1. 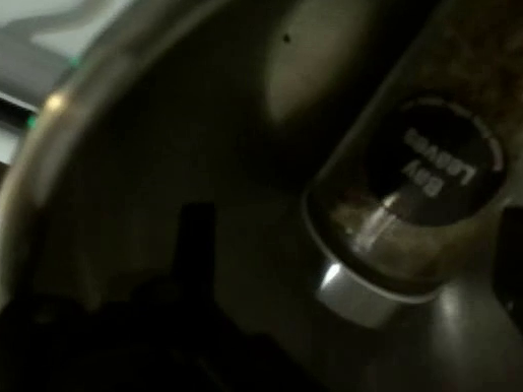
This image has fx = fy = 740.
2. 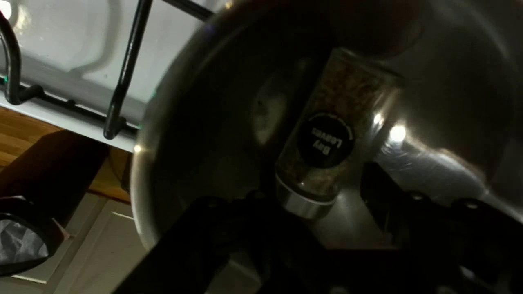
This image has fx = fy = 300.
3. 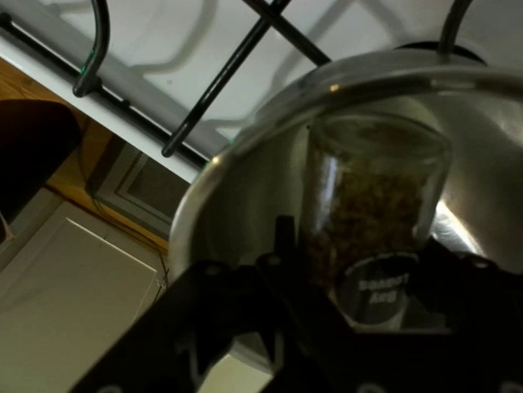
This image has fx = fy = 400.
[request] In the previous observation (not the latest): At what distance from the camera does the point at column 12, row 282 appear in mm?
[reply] I'd estimate 1200 millimetres.
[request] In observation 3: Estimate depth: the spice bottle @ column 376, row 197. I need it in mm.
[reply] About 113 millimetres.
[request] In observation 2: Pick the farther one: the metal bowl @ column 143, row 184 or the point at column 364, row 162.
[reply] Probably the point at column 364, row 162.
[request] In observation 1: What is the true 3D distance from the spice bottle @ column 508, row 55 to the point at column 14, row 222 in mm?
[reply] 100 millimetres
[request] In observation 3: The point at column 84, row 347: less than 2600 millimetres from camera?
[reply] Yes
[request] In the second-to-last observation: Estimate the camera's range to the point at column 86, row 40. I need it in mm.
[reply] Estimated at 220 millimetres.
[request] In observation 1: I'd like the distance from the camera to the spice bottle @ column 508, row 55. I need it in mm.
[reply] 151 millimetres or so.
